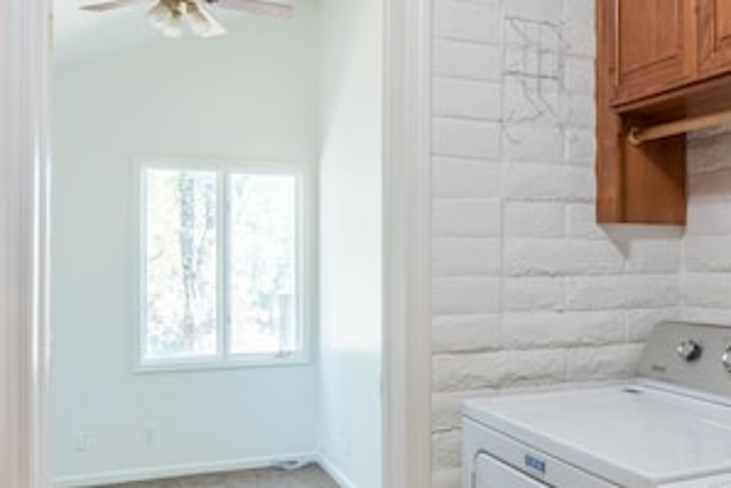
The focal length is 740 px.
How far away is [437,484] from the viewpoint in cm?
195

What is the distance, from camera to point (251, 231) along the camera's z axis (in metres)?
5.15

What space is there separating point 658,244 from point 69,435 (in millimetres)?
3808

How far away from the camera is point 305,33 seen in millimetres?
5120

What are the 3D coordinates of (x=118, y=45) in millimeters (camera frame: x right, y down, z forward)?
(-1393, -1163, 4777)

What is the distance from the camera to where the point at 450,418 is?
1.96 meters

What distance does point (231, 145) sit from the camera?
5.06m

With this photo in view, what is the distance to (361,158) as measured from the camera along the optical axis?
4134mm

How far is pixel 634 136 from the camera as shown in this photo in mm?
2051

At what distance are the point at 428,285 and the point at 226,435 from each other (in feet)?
10.9

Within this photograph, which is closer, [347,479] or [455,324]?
[455,324]

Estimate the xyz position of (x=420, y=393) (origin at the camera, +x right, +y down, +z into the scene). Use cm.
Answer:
(15, 40, 194)

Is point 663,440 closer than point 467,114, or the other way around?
point 663,440

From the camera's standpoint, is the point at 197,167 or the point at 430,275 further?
the point at 197,167

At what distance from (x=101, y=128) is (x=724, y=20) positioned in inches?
159

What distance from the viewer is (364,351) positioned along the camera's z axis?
4.02 m

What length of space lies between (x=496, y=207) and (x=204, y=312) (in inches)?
133

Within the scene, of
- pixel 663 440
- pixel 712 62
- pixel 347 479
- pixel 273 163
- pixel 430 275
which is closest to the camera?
pixel 663 440

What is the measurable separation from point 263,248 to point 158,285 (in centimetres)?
68

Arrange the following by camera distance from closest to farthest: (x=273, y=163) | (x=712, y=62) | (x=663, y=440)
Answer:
(x=663, y=440) → (x=712, y=62) → (x=273, y=163)

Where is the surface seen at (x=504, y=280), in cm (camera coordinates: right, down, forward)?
(39, 10, 201)

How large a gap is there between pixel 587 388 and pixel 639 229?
0.52 metres

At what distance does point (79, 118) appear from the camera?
4825 mm
